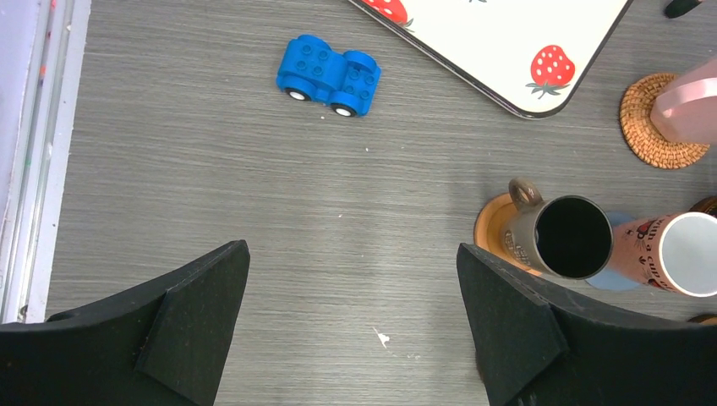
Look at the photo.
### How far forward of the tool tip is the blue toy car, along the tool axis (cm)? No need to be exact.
It's 23 centimetres.

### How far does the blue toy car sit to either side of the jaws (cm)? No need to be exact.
2 centimetres left to line up with the blue toy car.

